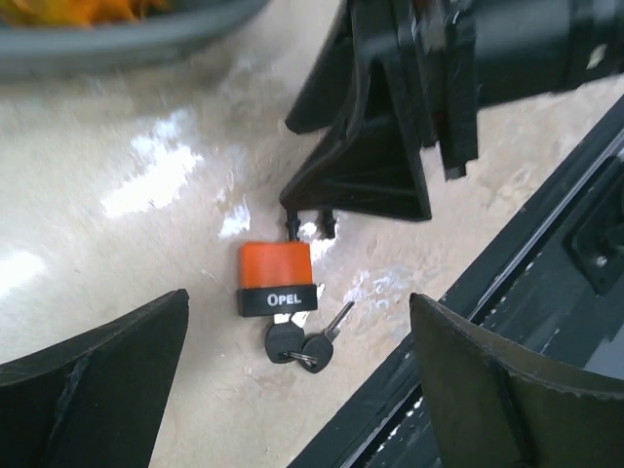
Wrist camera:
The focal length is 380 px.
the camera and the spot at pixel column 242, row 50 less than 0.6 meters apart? yes
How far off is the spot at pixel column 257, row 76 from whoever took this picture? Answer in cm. roughly 24.0 centimeters
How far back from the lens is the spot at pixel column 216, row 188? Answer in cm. roughly 22.7 centimeters
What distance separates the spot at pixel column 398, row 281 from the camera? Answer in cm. roughly 27.5 centimeters
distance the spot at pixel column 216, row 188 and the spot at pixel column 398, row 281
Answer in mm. roughly 141 millimeters
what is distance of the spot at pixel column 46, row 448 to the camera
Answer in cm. roughly 7.0 centimeters
